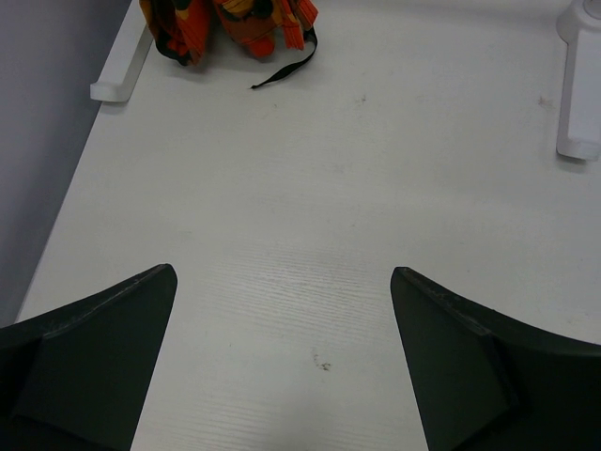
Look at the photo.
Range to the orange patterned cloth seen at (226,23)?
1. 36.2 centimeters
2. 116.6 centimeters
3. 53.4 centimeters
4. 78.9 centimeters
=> 1. 36.2 centimeters
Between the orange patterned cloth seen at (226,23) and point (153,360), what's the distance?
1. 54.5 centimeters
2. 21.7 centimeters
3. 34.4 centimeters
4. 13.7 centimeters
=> 3. 34.4 centimeters
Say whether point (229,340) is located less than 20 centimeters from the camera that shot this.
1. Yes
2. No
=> 2. No
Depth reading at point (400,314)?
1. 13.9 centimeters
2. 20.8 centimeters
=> 1. 13.9 centimeters
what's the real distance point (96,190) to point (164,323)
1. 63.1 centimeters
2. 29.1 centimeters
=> 2. 29.1 centimeters
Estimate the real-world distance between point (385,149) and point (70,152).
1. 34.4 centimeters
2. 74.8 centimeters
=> 1. 34.4 centimeters
